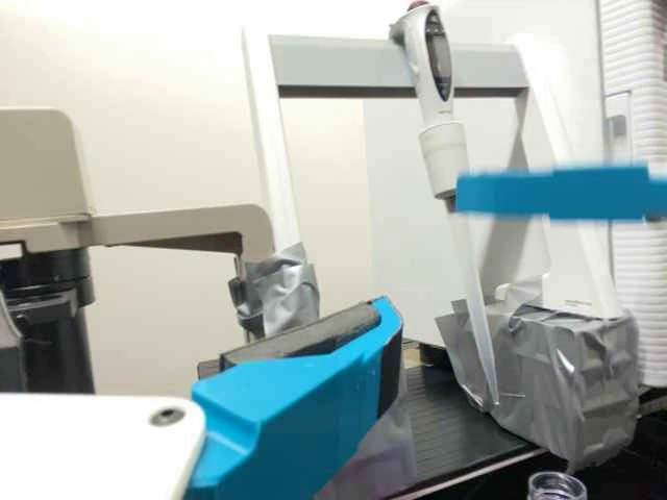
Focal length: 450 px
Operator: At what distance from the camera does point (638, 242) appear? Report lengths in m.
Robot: Around 0.420 m.
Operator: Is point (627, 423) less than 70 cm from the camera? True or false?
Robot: true
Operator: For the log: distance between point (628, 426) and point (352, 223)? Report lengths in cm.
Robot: About 80.7 cm.
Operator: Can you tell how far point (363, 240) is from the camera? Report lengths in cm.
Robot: Close to 116.0 cm.
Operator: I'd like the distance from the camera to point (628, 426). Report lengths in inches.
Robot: 16.3 in or so.
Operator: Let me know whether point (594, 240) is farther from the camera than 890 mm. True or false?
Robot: false
